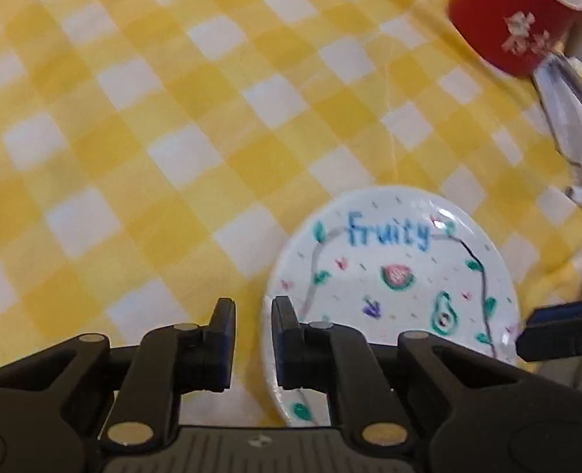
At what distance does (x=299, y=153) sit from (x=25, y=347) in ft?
0.542

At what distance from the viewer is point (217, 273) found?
0.641 feet

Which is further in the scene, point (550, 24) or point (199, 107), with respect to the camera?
point (550, 24)

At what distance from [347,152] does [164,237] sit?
0.352 feet

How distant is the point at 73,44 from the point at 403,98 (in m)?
0.202

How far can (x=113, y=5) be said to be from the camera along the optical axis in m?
0.225

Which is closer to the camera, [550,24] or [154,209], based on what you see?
[154,209]

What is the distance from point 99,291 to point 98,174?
57mm

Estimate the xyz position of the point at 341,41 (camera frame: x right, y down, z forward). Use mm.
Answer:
(34, -124, 258)

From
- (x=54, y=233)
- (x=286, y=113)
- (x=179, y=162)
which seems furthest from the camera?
(x=286, y=113)

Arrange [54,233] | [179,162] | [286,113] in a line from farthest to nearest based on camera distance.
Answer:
1. [286,113]
2. [179,162]
3. [54,233]

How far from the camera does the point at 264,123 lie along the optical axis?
0.225 metres

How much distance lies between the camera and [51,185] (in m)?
0.185

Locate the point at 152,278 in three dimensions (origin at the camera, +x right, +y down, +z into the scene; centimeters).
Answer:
(-6.1, 1.9, 18.6)

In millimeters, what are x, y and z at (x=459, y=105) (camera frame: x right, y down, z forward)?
(115, -86, 269)

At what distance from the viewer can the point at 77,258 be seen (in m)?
0.180

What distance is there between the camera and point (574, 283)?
0.828 feet

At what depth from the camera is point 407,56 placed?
0.269 metres

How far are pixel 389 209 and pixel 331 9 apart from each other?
149 mm

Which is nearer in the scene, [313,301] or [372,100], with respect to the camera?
[313,301]

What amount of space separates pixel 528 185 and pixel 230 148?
0.200m

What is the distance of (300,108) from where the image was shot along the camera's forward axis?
0.768 feet

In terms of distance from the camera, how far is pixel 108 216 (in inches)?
7.44
